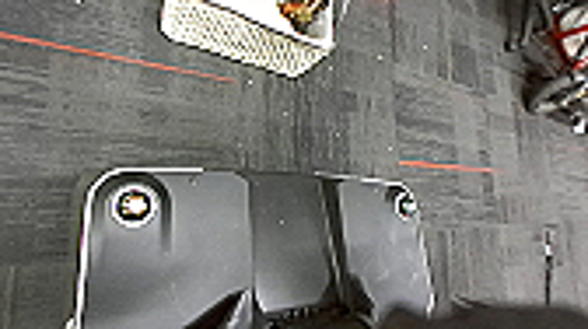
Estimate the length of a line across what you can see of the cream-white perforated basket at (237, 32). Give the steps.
True size: about 41.3 cm
Endpoints: (161, 23), (334, 45)
Size in the image = sqrt((334 - 161)^2 + (45 - 23)^2) = 174 px
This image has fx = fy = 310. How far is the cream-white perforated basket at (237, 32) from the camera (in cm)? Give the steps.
Distance from the camera = focal length * true size / size in the image = 310 * 41.3 / 174 = 73.6 cm
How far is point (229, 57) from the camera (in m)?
0.835
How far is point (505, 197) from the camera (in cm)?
147.2
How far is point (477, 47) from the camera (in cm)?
151.6
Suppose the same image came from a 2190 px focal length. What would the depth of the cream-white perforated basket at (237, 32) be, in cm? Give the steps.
Distance from the camera = focal length * true size / size in the image = 2190 * 41.3 / 174 = 519.8 cm
